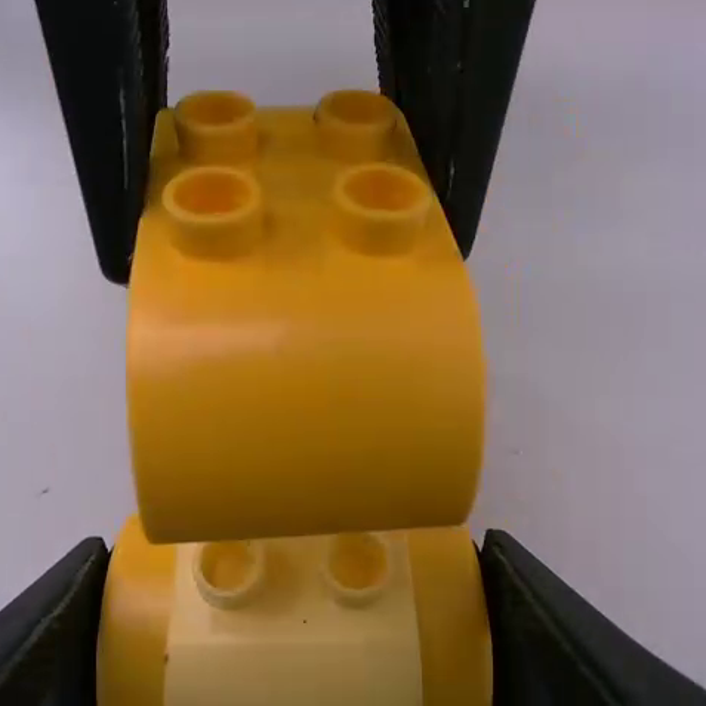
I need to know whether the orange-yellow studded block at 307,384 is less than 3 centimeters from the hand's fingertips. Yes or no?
No.
